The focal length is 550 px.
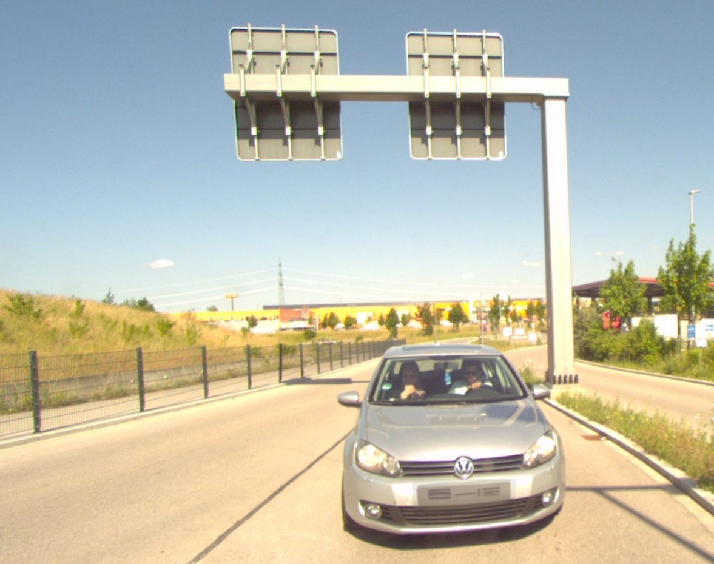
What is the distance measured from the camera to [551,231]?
40.3ft

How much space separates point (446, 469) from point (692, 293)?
1883 cm

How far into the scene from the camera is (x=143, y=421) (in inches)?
492

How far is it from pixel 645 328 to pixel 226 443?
2263 centimetres

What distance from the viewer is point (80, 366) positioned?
25696 mm

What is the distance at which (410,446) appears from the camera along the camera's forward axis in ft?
13.4

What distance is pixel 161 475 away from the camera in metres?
7.64

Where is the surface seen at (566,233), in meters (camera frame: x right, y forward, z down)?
(4.88, 12.21, -1.19)

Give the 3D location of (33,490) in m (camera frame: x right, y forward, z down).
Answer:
(-3.50, 7.34, 2.43)

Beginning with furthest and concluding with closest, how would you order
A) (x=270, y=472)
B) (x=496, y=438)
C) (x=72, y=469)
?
1. (x=72, y=469)
2. (x=270, y=472)
3. (x=496, y=438)

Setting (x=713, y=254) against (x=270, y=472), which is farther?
(x=713, y=254)

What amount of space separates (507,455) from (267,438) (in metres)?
6.78

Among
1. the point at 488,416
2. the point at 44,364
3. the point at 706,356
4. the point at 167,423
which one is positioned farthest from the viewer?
the point at 44,364

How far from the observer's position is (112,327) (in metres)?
34.9

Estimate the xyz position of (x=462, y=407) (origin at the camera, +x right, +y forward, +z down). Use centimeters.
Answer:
(111, 561, 130)

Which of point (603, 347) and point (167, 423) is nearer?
point (167, 423)

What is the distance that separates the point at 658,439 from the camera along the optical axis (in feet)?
19.8

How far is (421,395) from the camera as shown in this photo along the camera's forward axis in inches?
267

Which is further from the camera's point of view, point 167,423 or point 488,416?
point 167,423

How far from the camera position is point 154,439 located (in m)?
10.4

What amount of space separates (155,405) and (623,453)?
13490 millimetres

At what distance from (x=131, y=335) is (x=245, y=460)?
26392 millimetres

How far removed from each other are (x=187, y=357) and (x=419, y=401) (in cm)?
2939
